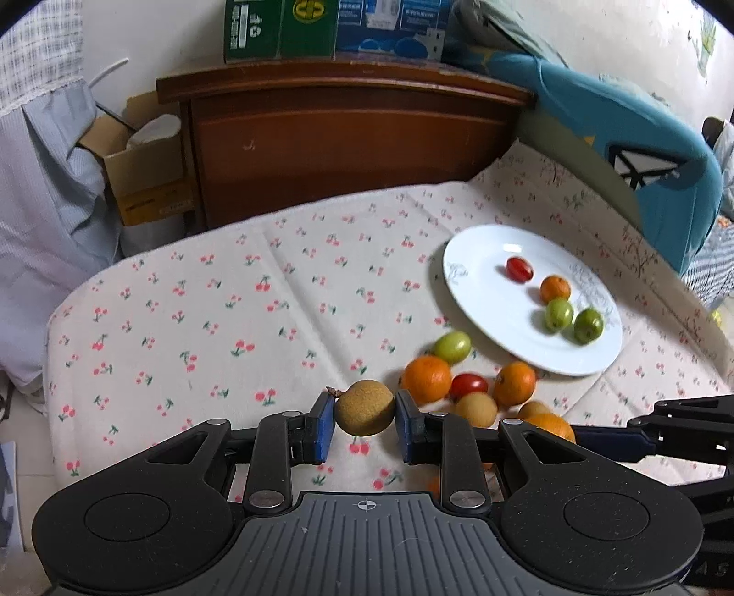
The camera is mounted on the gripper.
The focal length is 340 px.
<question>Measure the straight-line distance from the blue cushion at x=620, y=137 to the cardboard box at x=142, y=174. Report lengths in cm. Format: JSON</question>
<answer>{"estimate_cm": 65.0}</answer>
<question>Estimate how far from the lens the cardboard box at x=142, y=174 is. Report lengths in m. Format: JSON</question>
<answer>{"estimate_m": 0.394}</answer>
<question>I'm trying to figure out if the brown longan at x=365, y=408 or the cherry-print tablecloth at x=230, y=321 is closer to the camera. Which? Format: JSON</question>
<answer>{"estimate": "brown longan"}</answer>
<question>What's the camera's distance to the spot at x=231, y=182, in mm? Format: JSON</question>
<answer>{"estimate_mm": 358}</answer>
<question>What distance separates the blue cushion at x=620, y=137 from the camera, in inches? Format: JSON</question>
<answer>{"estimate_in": 11.5}</answer>
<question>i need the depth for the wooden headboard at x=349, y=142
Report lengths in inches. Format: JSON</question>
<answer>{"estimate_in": 14.8}</answer>
